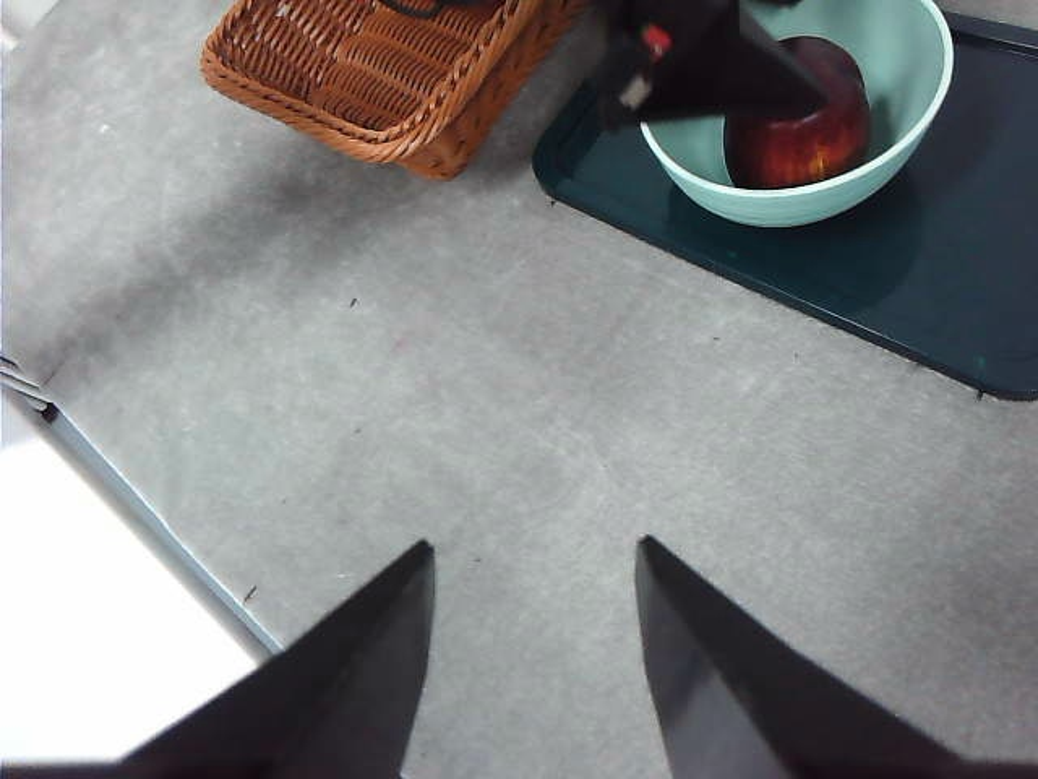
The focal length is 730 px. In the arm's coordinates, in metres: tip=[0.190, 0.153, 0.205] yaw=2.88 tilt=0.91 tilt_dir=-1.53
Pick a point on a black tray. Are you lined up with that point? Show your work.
Black tray: at (925, 271)
Where the gripper would land if lowered vertically: (705, 678)
Offset right in the picture ≈ 0.107 m
Offset up in the picture ≈ 0.153 m
Picture right, in the arm's axes = (cos(yaw), sin(yaw)) = (cos(2.88), sin(2.88)) = (-0.966, 0.259)
Picture up, in the arm's axes = (-sin(yaw), cos(yaw)) = (-0.259, -0.966)
Move = offset right * picture right + offset up * picture up = 0.107 * (-0.966, 0.259) + 0.153 * (-0.259, -0.966) = (-0.143, -0.120) m
New position = tip + move = (0.190, 0.153) + (-0.143, -0.120) = (0.047, 0.033) m
Distance to move = sqrt((-0.143)^2 + (-0.120)^2) = 0.187 m
Lined up (within 0.02 m)? 0.187 >= 0.02, so no
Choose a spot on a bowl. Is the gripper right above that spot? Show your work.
Bowl: at (899, 39)
Where the gripper would land if lowered vertically: (705, 678)
Offset right in the picture ≈ 0.112 m
Offset up in the picture ≈ 0.237 m
Picture right, in the arm's axes = (cos(yaw), sin(yaw)) = (cos(2.88), sin(2.88)) = (-0.966, 0.259)
Picture up, in the arm's axes = (-sin(yaw), cos(yaw)) = (-0.259, -0.966)
Move = offset right * picture right + offset up * picture up = 0.112 * (-0.966, 0.259) + 0.237 * (-0.259, -0.966) = (-0.170, -0.200) m
New position = tip + move = (0.190, 0.153) + (-0.170, -0.200) = (0.020, -0.047) m
Distance to move = sqrt((-0.170)^2 + (-0.200)^2) = 0.262 m
Lined up (within 0.02 m)? 0.262 >= 0.02, so no
